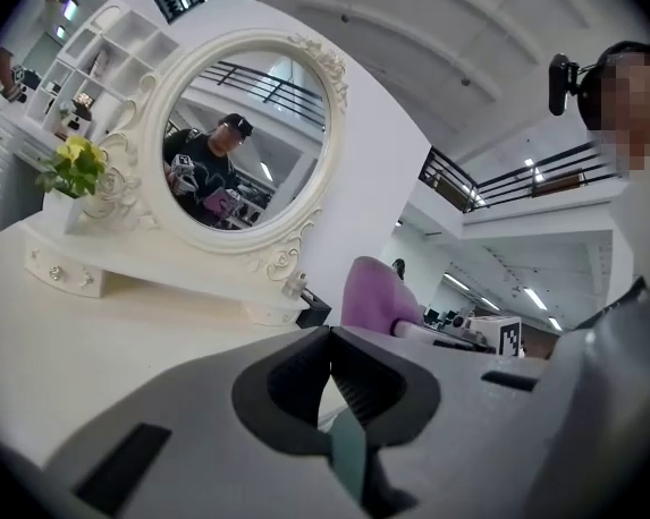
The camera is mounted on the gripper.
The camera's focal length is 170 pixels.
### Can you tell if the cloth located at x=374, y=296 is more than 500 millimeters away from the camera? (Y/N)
N.

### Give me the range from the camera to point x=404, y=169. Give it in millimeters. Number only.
863

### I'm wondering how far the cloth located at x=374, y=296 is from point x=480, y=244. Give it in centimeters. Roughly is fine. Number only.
339

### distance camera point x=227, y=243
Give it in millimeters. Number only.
418

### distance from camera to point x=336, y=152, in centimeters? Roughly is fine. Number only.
54

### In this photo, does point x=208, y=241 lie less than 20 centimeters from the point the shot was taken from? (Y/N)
N.

